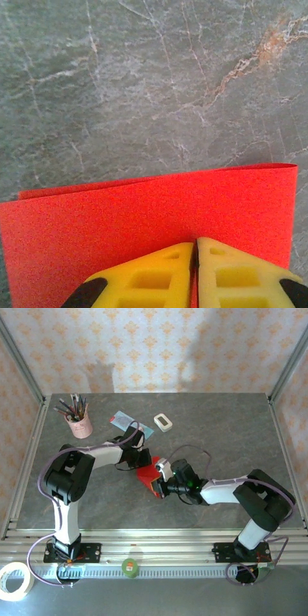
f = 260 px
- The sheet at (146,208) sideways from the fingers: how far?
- left: 1.4 cm
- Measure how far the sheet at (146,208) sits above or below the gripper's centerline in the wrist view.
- up: 2.3 cm
